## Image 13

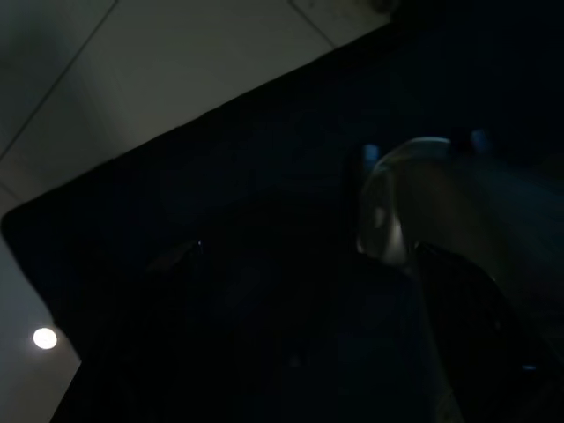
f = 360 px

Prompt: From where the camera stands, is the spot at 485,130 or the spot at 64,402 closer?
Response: spot at 64,402

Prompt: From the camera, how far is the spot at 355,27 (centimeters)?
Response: 56

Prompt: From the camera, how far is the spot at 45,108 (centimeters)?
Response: 63

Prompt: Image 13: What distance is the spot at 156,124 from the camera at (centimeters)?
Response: 61

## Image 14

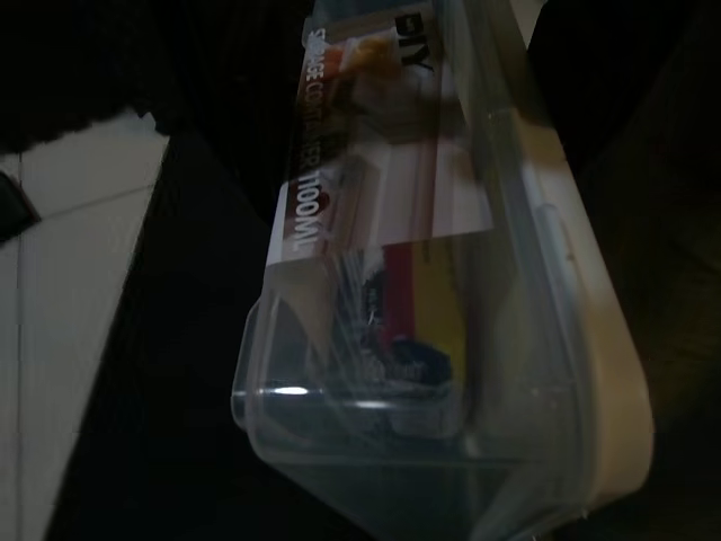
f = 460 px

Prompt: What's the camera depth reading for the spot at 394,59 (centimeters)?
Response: 10

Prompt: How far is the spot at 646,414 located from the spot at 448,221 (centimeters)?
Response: 4

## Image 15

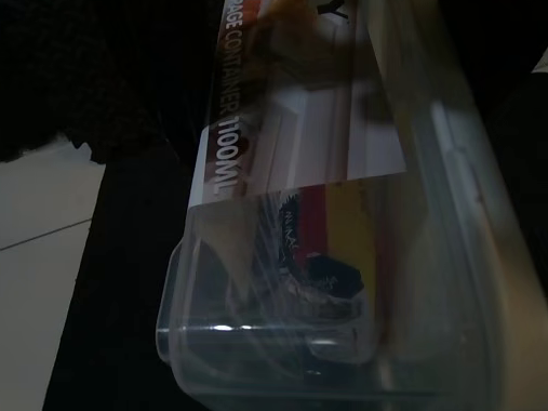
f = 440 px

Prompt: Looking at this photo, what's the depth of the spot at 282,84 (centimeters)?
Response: 9

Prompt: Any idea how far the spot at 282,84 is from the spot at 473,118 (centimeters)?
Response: 4

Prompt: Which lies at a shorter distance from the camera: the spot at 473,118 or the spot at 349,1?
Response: spot at 473,118

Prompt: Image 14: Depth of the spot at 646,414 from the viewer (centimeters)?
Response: 7

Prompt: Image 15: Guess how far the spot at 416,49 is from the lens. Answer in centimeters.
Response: 8

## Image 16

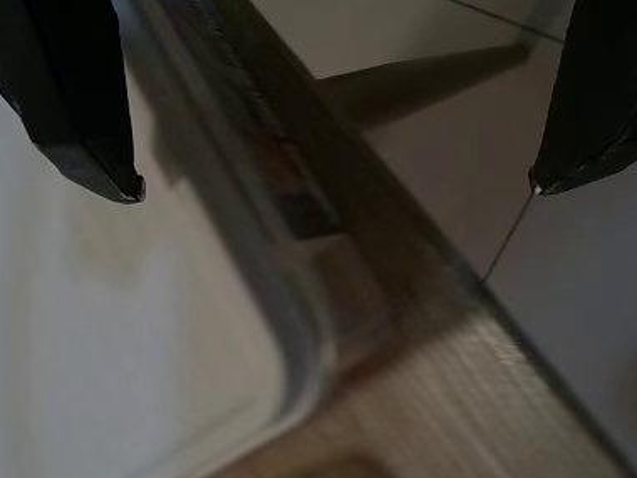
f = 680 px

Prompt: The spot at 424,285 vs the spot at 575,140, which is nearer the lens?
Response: spot at 575,140

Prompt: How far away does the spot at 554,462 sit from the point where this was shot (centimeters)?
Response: 17

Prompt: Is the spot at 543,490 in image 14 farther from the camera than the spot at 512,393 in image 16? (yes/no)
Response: no

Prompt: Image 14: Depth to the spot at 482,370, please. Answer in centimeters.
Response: 7

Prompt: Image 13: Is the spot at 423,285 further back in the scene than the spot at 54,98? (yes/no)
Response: no

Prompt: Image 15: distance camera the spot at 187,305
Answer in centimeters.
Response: 7

